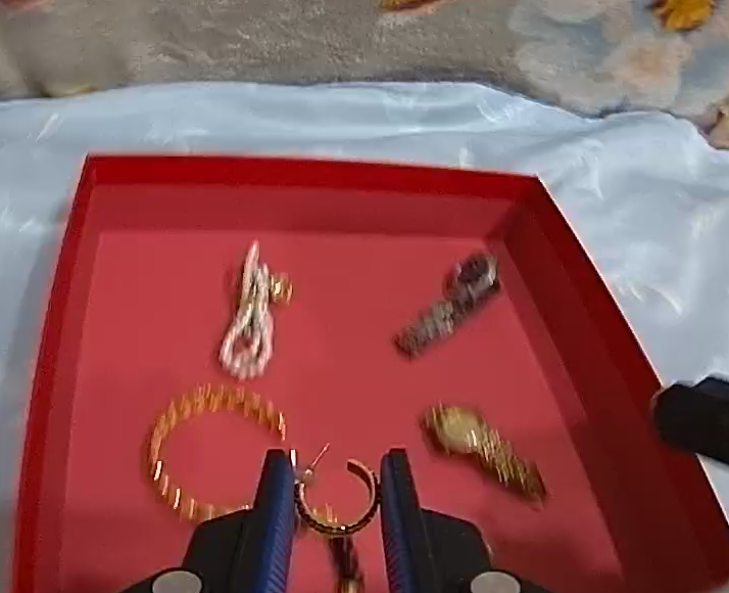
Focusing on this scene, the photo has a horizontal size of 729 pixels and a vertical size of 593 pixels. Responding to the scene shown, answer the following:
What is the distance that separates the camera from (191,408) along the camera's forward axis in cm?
24.6

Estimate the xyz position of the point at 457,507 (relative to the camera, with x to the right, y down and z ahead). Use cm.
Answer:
(3.8, 8.5, 24.2)

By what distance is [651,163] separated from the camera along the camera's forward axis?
1.432 feet

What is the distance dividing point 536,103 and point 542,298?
0.195 meters

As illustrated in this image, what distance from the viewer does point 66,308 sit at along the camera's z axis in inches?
9.25

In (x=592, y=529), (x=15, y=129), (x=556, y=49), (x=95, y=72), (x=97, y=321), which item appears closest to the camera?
(x=592, y=529)

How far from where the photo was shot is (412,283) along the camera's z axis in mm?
328

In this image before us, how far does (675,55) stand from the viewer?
0.427 meters

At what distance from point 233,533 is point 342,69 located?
0.379 m

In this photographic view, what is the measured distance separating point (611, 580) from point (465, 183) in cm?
21.4

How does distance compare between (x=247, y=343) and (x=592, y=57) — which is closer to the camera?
(x=247, y=343)

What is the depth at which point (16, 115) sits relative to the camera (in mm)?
343

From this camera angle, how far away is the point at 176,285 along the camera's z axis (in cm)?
29.4

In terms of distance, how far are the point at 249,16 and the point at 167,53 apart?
0.061m

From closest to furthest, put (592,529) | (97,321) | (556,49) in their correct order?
(592,529) < (97,321) < (556,49)

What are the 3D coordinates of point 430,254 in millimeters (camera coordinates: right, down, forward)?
(37, -24, 349)

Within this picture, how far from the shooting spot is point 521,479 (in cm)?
24.8

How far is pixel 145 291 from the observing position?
0.287 meters

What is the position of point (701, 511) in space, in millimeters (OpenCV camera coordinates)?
(133, 83, 210)

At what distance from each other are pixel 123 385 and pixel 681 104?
1.566 feet

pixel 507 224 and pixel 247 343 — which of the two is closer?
pixel 247 343

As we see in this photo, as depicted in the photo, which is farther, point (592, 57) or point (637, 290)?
point (592, 57)

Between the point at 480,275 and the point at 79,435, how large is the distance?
0.676ft
